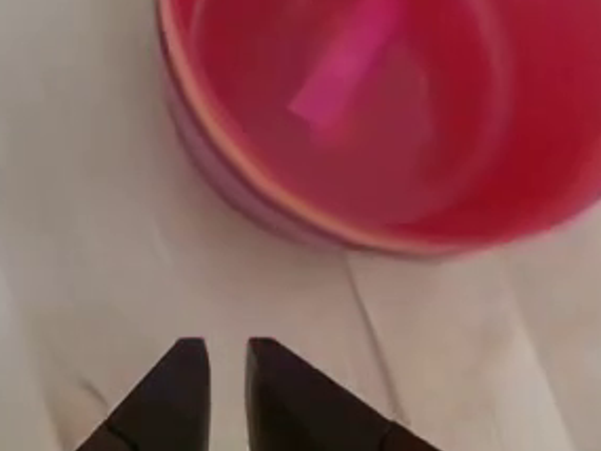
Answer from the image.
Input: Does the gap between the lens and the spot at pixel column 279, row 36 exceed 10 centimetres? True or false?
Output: True.
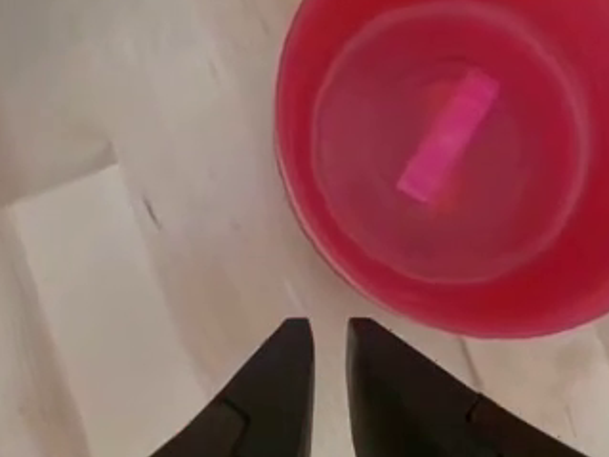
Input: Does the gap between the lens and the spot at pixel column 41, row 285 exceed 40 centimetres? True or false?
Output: False.
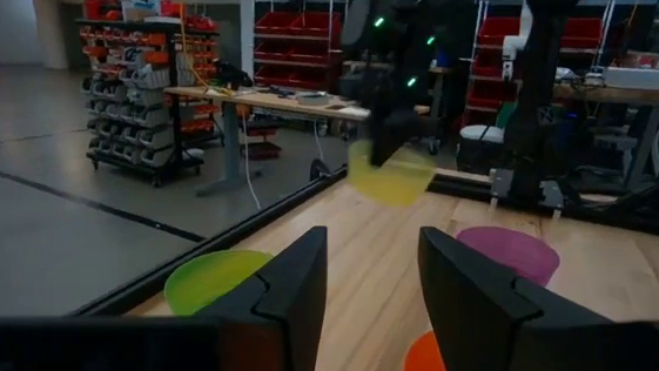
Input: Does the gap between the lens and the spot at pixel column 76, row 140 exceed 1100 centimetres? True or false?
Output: False.
